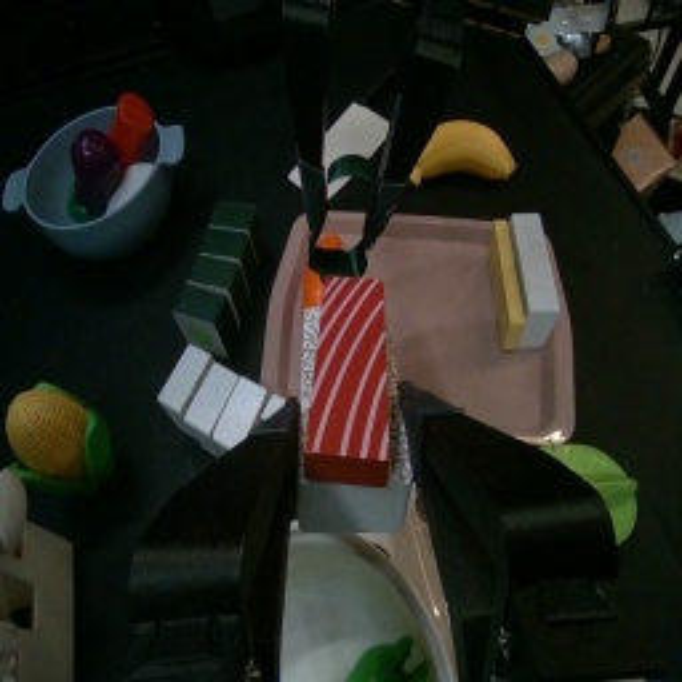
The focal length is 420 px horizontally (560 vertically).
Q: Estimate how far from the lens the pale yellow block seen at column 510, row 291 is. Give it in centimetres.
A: Approximately 31.3 centimetres
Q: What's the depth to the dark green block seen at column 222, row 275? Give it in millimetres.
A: Approximately 326 millimetres
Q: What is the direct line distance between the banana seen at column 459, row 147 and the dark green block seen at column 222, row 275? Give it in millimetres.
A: Approximately 236 millimetres
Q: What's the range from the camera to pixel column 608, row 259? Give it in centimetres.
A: Approximately 36.0 centimetres
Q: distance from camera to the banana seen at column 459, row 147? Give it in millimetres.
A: Approximately 391 millimetres
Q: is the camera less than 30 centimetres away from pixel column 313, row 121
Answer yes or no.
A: Yes
